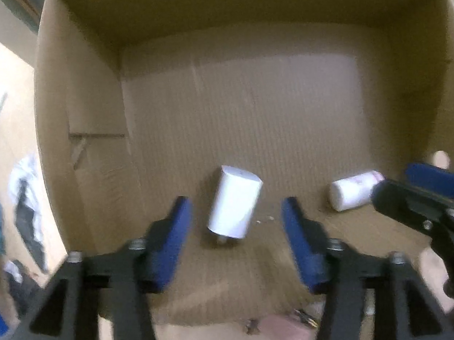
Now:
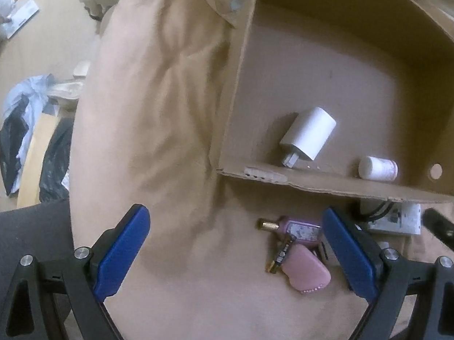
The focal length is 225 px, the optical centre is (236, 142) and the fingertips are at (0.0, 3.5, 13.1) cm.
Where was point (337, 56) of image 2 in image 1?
[256, 63]
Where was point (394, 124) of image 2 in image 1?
[370, 116]
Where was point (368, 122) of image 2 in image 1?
[329, 133]
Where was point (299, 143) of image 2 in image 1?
[216, 226]
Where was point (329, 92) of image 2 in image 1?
[257, 122]
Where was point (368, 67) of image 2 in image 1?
[309, 54]
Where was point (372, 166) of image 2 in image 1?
[343, 193]
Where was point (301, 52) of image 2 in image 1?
[203, 84]
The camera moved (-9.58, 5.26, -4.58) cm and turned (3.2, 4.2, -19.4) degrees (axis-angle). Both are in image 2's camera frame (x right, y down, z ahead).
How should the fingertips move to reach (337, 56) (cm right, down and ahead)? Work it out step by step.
In image 1: (256, 63)
Lens distortion: too large to triangulate
Estimated depth ≈ 23.0 cm
Right of the camera ≈ 11.9 cm
Down from the camera ≈ -10.0 cm
From the fingertips = (right, down, depth) - fingertips = (11.9, -10.0, 23.0) - (0.0, 3.5, 13.1) = (11.9, -13.5, 9.9) cm
Between the fingers? no
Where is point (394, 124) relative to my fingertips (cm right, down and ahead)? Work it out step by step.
In image 1: (370, 116)
Lens distortion: too large to triangulate
Estimated depth ≈ 24.4 cm
Right of the camera ≈ 21.0 cm
Down from the camera ≈ -2.4 cm
From the fingertips = (right, down, depth) - fingertips = (21.0, -2.4, 24.4) - (0.0, 3.5, 13.1) = (21.0, -5.9, 11.3) cm
Between the fingers? no
